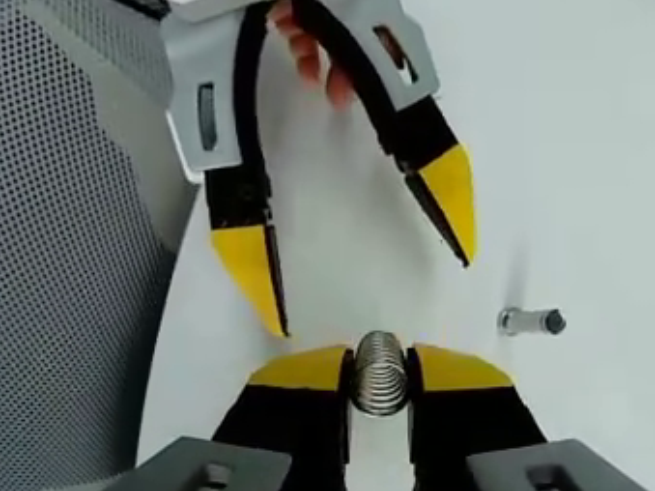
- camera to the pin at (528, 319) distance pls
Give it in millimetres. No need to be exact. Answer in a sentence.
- The pin at (528, 319) appears at a camera distance of 178 millimetres.
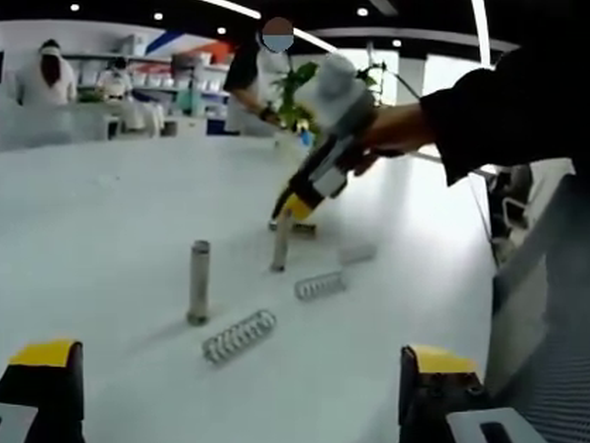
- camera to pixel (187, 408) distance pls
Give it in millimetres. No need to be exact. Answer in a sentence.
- Pixel (187, 408) appears at a camera distance of 123 millimetres.
